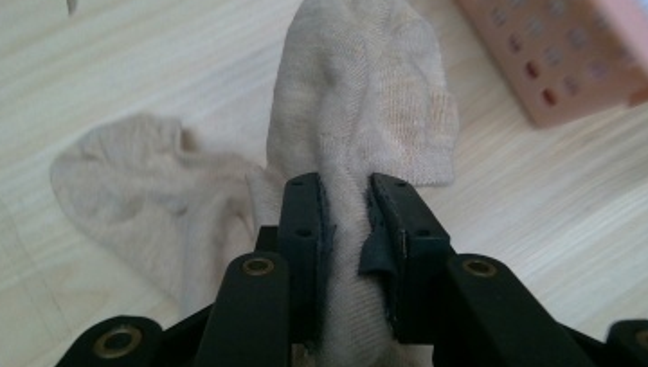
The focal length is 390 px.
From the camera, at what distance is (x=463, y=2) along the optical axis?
207 mm

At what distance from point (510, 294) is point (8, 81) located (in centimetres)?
24.3

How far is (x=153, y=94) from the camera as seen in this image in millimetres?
198

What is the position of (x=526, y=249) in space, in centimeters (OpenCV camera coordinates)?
(10.2, 3.3, 19.9)

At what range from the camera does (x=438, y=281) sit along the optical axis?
7.4 centimetres

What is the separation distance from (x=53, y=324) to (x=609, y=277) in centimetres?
27.5

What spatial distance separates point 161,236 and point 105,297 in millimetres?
40

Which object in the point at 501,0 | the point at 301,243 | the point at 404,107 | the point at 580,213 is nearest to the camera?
the point at 301,243

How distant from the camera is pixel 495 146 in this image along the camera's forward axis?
20.5cm

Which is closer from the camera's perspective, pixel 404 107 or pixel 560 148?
pixel 404 107

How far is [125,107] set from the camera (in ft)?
0.644

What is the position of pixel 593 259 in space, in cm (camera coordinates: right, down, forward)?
(13.6, 3.9, 20.0)

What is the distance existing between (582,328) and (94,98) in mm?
272

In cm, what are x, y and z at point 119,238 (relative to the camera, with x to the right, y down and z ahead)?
(-10.0, 2.7, 18.7)

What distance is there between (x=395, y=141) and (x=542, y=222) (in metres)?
0.143

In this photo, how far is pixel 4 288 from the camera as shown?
18.2cm

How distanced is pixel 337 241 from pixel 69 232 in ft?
0.540

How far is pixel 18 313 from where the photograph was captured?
0.593 feet

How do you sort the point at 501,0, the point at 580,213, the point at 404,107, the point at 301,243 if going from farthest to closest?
1. the point at 580,213
2. the point at 501,0
3. the point at 404,107
4. the point at 301,243

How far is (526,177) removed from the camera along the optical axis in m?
0.204

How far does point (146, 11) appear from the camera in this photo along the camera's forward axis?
0.203m

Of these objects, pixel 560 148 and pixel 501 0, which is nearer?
pixel 501 0

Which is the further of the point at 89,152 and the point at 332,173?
the point at 89,152
